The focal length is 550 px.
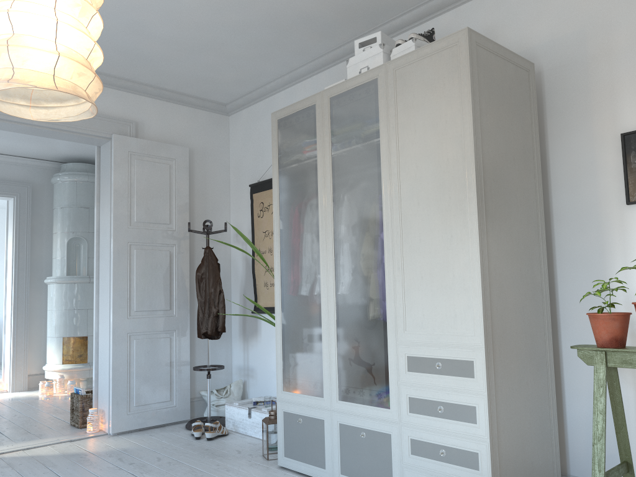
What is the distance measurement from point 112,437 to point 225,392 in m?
0.96

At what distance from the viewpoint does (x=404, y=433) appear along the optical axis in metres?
2.60

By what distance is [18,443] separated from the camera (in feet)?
13.1

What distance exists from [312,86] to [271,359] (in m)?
2.25

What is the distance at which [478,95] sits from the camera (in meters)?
2.44

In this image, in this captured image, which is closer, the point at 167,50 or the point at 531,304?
the point at 531,304

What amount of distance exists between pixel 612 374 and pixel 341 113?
14.2 feet

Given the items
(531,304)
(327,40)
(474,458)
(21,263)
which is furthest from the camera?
(21,263)

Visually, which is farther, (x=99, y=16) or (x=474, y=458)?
(x=474, y=458)

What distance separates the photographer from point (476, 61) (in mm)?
2458

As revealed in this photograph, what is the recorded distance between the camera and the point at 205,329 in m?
4.38

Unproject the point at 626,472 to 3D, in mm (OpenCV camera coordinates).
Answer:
(1260, 917, 2251)

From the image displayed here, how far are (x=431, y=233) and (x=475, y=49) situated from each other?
85cm

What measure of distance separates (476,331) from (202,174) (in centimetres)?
332

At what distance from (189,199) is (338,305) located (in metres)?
1.90

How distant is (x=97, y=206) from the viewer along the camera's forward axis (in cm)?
460

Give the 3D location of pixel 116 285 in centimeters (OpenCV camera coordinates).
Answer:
(-157, 29, 429)

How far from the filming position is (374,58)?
9.94ft

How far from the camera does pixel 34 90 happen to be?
178 centimetres

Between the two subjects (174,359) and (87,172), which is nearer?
(174,359)

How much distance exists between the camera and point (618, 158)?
8.67 ft

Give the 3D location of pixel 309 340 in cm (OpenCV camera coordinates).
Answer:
(-9, 94, 564)

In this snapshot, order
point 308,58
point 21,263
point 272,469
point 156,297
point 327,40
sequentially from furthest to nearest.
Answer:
point 21,263, point 156,297, point 308,58, point 327,40, point 272,469
